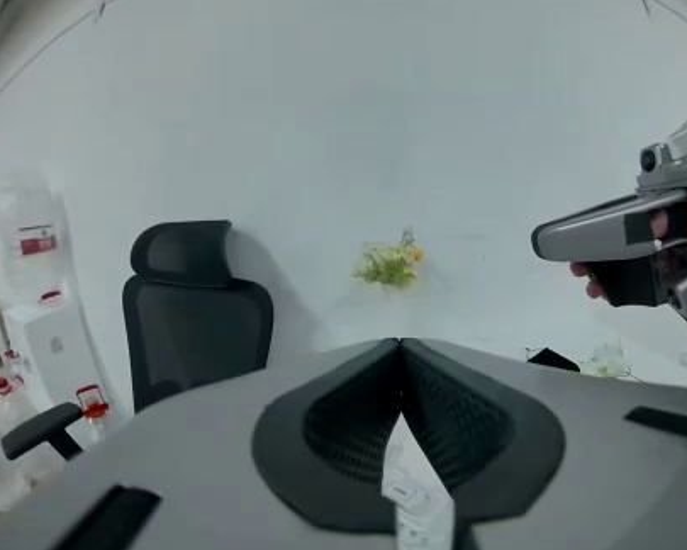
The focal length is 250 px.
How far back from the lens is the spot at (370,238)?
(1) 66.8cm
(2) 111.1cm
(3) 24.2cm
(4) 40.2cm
(1)
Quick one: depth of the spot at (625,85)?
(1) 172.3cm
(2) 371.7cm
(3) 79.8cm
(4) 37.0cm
(4)
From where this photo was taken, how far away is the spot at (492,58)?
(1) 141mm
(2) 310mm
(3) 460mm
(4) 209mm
(3)
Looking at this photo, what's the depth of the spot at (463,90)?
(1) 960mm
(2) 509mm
(2)
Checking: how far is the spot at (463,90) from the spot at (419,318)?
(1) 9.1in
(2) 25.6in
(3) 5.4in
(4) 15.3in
(2)
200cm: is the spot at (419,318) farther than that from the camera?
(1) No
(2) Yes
(1)
